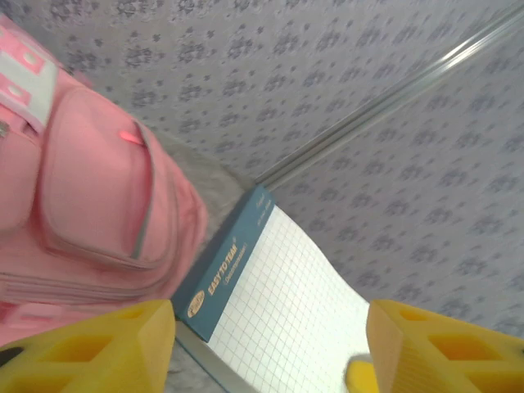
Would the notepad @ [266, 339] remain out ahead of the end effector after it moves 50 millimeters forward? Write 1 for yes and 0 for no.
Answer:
0
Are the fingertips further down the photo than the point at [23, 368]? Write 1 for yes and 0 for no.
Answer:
0
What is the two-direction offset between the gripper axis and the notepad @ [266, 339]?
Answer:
Left: 0.1 inches and down: 2.0 inches
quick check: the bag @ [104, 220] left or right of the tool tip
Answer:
Left
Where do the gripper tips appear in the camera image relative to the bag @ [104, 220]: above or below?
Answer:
Below
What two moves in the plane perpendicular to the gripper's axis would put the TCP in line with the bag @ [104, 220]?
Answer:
Left: 6.4 inches and down: 3.3 inches
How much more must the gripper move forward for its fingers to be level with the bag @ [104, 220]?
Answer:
7.9 inches
